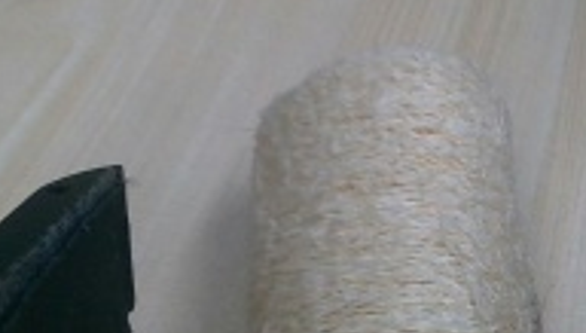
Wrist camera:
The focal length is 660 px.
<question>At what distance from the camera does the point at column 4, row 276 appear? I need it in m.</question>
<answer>0.069</answer>
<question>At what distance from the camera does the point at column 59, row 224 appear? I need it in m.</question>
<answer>0.080</answer>
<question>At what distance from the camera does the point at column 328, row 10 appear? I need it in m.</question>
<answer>0.185</answer>
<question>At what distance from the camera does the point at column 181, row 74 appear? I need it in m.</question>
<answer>0.173</answer>
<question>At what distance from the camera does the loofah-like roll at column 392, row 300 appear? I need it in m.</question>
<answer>0.090</answer>
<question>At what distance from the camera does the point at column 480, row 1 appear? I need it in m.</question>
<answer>0.186</answer>
